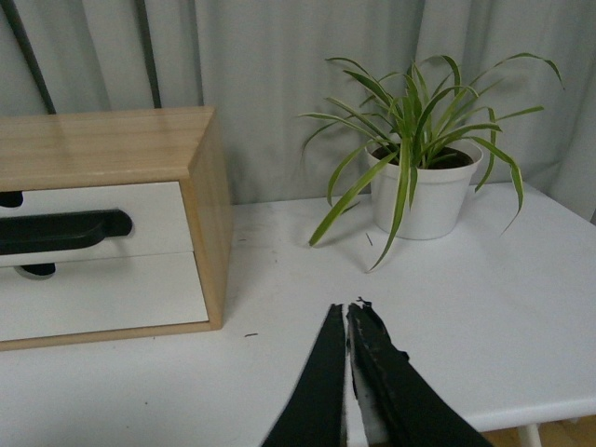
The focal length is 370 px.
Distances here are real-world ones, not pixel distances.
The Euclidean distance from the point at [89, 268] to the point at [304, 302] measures 258 mm.
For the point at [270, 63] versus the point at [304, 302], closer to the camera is the point at [304, 302].
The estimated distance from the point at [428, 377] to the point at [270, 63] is 597 mm.
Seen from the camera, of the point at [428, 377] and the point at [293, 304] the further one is the point at [293, 304].
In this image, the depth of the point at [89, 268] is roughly 382 mm.
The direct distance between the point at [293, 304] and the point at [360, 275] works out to 115 mm.
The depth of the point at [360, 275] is 543 mm.
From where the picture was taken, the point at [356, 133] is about 679 mm away.
